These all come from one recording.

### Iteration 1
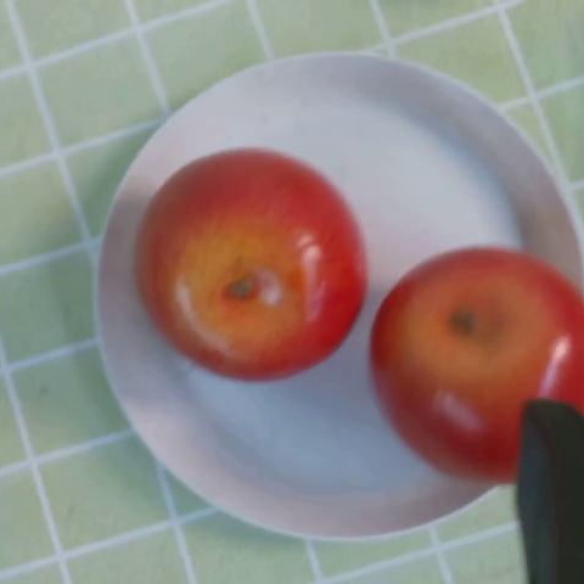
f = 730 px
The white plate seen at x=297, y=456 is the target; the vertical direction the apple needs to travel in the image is down.

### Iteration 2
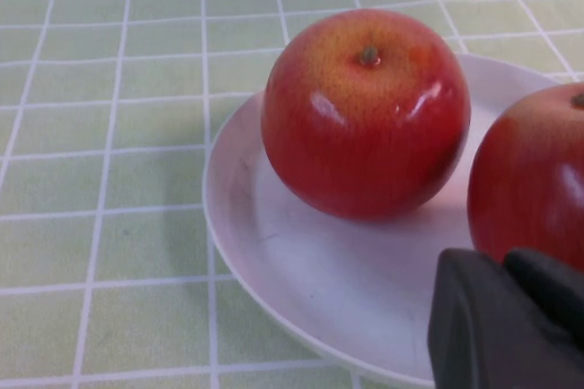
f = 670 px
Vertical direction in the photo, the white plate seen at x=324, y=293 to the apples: up.
